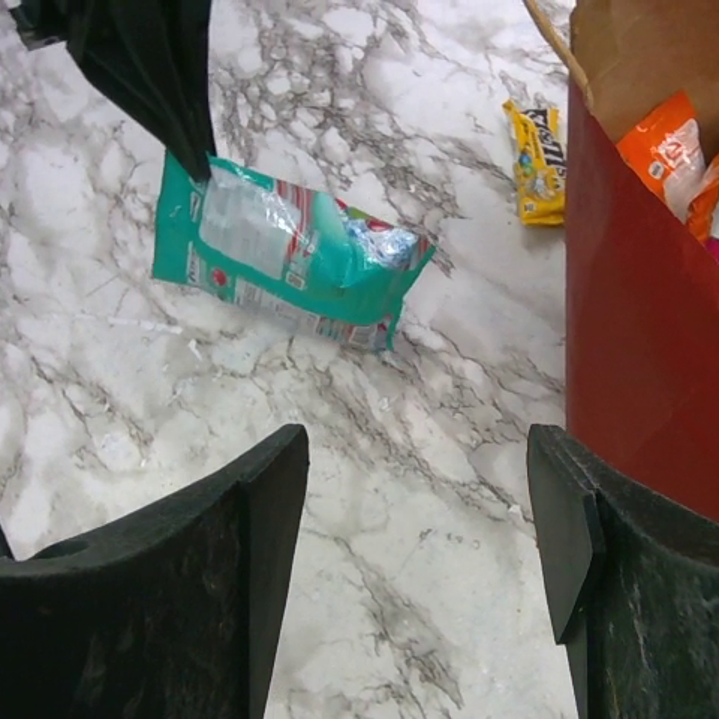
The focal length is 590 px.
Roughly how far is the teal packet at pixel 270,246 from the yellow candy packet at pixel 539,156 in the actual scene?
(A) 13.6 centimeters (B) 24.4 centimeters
(B)
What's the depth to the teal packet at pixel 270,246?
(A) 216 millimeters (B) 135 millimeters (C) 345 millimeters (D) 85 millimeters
(C)
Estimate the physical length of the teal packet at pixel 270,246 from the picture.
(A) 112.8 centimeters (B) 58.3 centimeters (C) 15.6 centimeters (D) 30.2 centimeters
(C)
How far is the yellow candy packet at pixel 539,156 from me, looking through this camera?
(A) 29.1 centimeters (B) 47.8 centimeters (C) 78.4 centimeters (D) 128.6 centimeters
(B)
